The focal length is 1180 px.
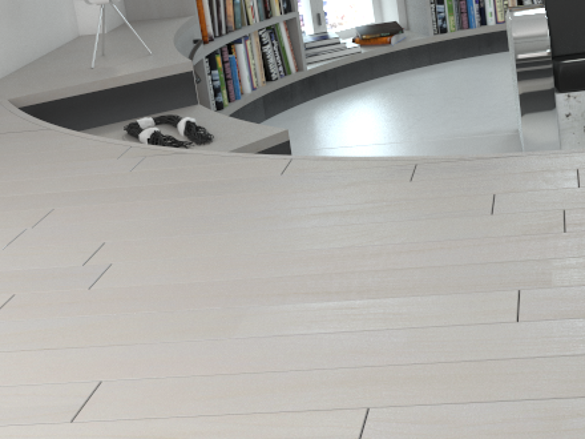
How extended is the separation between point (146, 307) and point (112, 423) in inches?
17.2

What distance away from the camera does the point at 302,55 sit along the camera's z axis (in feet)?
21.3

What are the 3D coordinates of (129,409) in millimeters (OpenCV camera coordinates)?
(-252, 293, 1934)

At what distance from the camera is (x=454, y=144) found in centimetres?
539

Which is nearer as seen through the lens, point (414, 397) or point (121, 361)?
point (414, 397)

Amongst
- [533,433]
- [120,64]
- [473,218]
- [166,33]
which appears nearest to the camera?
[533,433]

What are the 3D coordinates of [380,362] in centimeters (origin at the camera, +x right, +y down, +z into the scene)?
(14, 23, 194)

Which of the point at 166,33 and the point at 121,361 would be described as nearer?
the point at 121,361

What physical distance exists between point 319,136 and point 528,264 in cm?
368

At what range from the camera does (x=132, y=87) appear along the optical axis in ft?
14.7

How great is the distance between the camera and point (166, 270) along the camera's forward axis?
2475 millimetres

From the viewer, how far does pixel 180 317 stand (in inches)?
88.3

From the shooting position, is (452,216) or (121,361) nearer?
(121,361)

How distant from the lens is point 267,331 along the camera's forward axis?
2.12 m

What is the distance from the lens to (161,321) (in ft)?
7.34

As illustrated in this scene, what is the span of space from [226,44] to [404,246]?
3865 millimetres

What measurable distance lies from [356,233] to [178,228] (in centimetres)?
44

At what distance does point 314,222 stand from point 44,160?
3.74ft

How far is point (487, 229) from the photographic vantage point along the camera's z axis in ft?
7.92

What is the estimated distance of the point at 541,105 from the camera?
478 centimetres

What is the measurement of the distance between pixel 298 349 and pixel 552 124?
9.90 feet

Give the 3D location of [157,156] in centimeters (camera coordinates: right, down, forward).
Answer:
(-37, -18, 331)

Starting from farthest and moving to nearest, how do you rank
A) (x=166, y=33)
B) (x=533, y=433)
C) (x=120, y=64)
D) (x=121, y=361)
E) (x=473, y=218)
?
(x=166, y=33) → (x=120, y=64) → (x=473, y=218) → (x=121, y=361) → (x=533, y=433)
